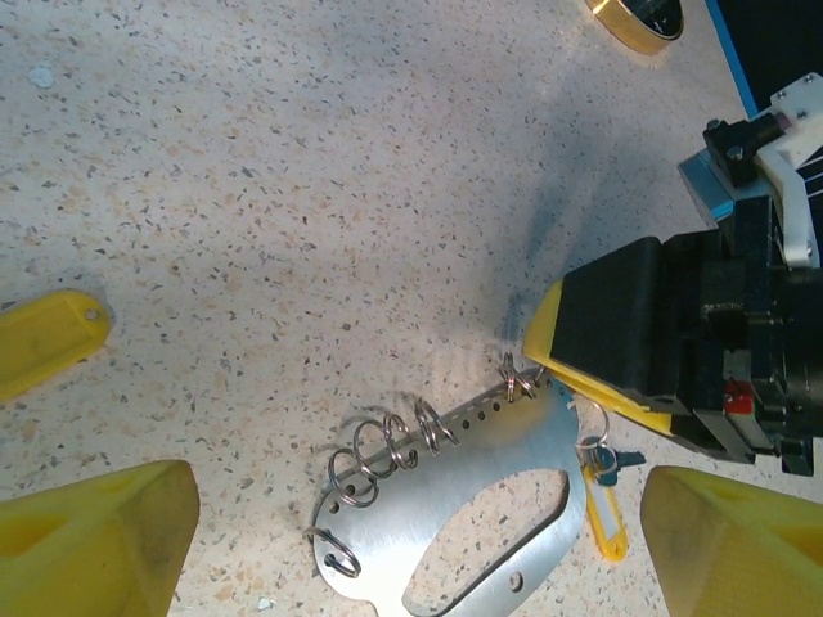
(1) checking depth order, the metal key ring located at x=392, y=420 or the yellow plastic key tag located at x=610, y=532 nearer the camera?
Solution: the metal key ring
